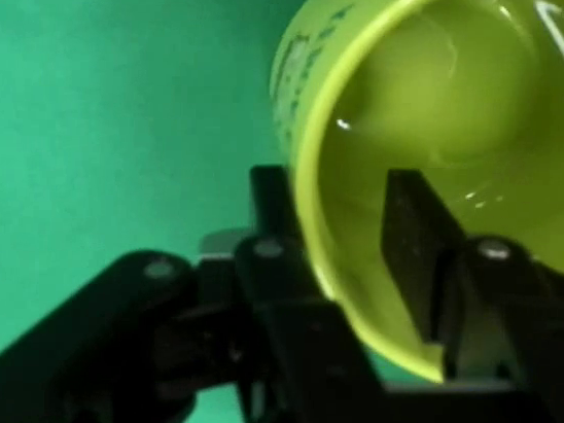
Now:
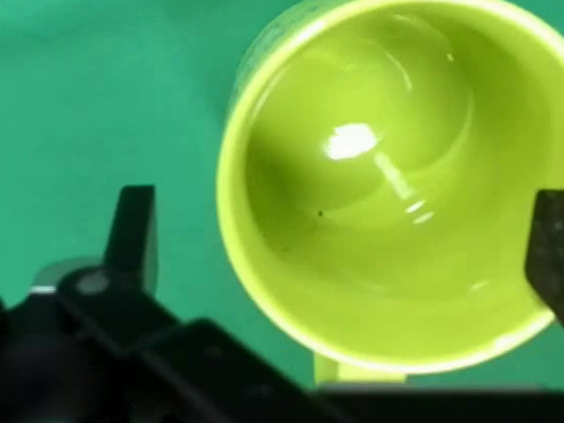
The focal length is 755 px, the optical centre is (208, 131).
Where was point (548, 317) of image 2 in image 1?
moved
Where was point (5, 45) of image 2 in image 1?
out of view
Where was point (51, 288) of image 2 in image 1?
on the gripper
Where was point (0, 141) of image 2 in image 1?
out of view
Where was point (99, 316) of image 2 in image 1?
on the gripper
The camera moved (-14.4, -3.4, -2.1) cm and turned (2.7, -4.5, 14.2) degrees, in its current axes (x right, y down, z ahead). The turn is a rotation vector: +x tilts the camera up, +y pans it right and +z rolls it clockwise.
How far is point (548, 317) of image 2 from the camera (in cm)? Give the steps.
Match in image 1: it moved, so can't triangulate
Depth: about 15.8 cm
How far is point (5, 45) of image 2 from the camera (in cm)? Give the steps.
Match in image 1: out of view, so can't triangulate
Depth: about 25.5 cm
